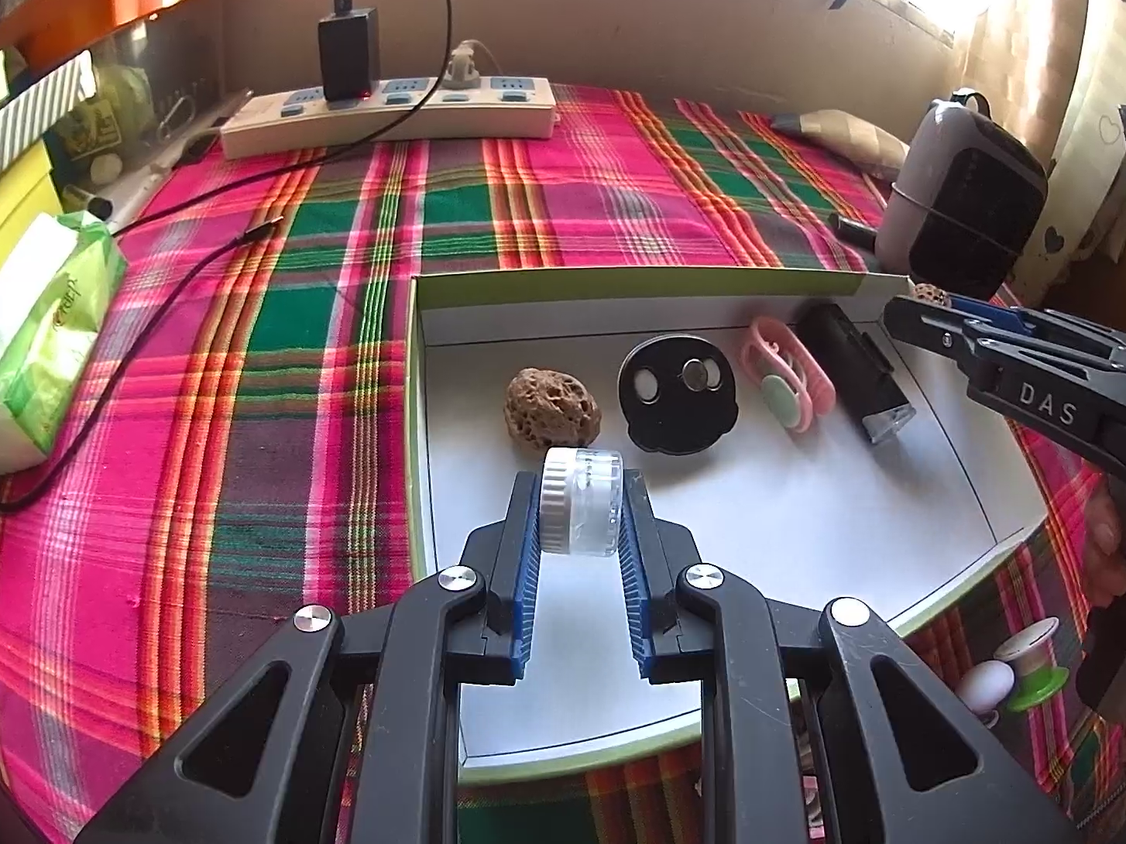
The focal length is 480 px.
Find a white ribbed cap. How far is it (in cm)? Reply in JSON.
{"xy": [582, 482], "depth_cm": 11.0}
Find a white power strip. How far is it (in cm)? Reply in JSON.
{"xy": [505, 108], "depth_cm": 29.3}
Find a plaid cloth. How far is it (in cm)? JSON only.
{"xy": [234, 488], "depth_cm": 13.0}
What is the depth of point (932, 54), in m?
0.425
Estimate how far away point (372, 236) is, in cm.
22.0
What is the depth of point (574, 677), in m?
0.112
